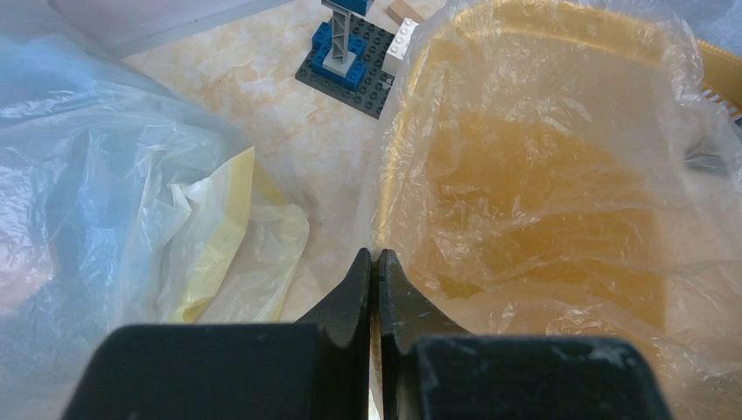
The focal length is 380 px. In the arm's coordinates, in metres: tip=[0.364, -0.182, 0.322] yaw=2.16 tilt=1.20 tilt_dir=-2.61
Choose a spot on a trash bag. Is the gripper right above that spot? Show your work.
Trash bag: pixel (557, 229)
Where the gripper would land: (341, 309)
Gap right in the image ≈ 0.132 m
Gap up in the image ≈ 0.038 m
Image right, in the arm's axes = (cos(yaw), sin(yaw)) = (cos(2.16), sin(2.16)) = (-0.556, 0.831)
Image up, in the arm's axes = (-sin(yaw), cos(yaw)) = (-0.831, -0.556)
Move = gap right × image right + gap up × image up = 0.132 × (-0.556, 0.831) + 0.038 × (-0.831, -0.556) = (-0.105, 0.089) m
Goal = tip + move = (0.364, -0.182) + (-0.105, 0.089) = (0.259, -0.093) m
Length of the move = √((-0.105)² + 0.089²) = 0.138 m
Lined up (within 0.02 m)? 0.138 ≥ 0.02, so no
